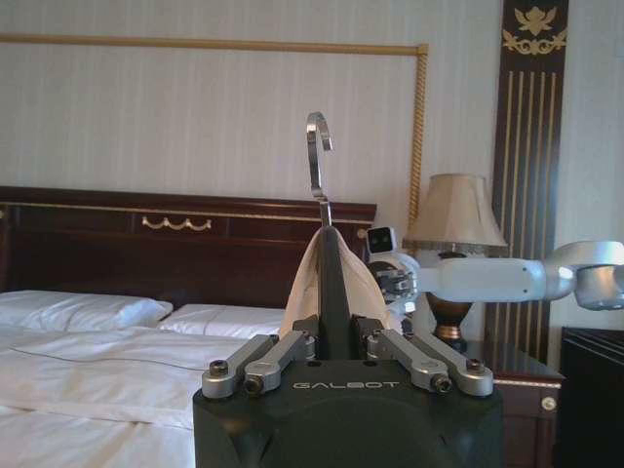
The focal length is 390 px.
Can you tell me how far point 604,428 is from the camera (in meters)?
1.505

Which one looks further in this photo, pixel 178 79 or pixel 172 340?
pixel 178 79

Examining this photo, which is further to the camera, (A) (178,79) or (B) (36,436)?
(A) (178,79)

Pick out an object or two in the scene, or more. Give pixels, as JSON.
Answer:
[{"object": "silver hook", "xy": [314, 163]}]

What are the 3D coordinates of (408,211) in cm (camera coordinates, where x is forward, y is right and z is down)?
(188.9, 46.2, -13.8)

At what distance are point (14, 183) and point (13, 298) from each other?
0.678 meters

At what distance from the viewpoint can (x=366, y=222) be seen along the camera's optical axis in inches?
72.09

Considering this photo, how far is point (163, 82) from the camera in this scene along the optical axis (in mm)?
1954

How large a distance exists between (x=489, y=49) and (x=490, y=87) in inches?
7.44

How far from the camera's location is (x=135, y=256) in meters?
1.901

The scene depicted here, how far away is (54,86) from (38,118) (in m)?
0.186

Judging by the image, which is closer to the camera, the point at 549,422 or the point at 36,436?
the point at 36,436

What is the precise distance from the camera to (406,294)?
1.978 ft

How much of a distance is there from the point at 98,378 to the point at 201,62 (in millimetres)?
1615

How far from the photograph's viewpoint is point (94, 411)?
0.818 meters

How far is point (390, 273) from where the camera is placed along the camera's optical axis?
598 millimetres

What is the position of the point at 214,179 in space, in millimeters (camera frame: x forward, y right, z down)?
(1935, -499, -299)

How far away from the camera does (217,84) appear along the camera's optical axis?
76.43 inches
